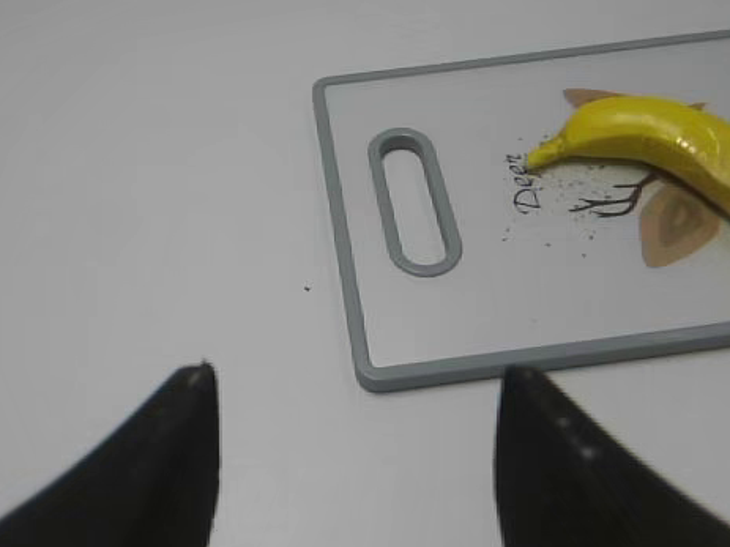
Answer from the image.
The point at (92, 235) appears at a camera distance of 0.44 meters.
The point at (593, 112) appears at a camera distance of 0.44 meters.
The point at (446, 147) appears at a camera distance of 0.47 meters.
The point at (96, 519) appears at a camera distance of 0.08 meters.
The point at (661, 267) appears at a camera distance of 0.41 meters.
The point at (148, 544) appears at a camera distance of 0.09 meters.
